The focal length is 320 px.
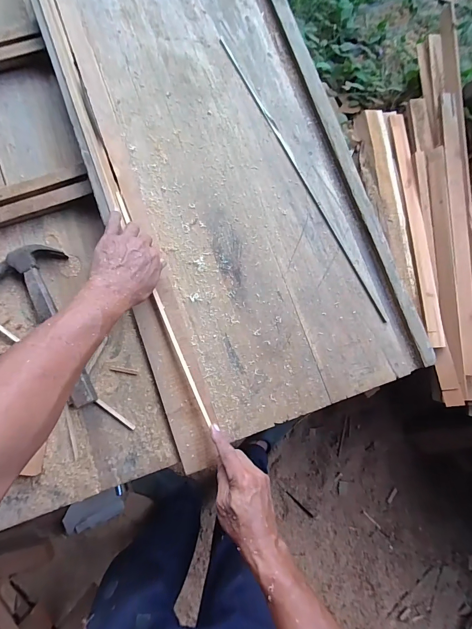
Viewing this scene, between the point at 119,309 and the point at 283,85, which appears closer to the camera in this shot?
the point at 119,309

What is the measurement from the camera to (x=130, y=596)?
0.589m

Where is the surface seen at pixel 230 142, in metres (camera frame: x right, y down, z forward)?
(-0.010, -0.309, 0.580)

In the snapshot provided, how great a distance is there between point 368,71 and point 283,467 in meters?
1.351

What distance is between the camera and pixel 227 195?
56.5cm

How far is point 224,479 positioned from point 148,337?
0.236 m

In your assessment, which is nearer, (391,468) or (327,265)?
(327,265)

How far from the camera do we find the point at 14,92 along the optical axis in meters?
0.565

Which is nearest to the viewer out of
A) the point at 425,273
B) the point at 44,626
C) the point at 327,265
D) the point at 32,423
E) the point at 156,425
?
the point at 32,423

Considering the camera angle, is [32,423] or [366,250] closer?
[32,423]

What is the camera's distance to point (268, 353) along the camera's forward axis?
531mm

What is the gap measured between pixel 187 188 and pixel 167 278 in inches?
6.55

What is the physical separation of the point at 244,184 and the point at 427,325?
0.533 metres

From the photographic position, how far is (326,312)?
1.791ft

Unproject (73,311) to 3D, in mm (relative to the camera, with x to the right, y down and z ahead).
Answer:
(-172, -3, 344)

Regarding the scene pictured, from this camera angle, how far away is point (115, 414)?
50.0 centimetres

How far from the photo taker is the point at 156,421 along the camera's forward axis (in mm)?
506

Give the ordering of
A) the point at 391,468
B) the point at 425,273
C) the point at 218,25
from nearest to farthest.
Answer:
the point at 218,25, the point at 425,273, the point at 391,468

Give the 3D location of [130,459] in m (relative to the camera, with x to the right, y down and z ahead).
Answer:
(-0.162, 0.223, 0.497)

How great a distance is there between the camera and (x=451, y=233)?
2.604 feet

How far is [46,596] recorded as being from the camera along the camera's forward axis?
0.937 m

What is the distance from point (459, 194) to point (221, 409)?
791mm

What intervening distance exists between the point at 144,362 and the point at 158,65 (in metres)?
0.538
